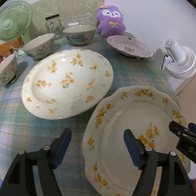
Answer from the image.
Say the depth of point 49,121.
Approximately 154 mm.
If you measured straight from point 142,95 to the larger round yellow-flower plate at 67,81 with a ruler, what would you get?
Approximately 160 mm.
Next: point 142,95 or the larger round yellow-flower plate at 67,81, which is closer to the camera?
Point 142,95.
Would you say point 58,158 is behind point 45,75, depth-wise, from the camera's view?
No.
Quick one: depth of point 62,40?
Approximately 346 mm.
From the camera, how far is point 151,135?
Approximately 138 mm.
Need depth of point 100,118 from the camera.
Approximately 131 mm.
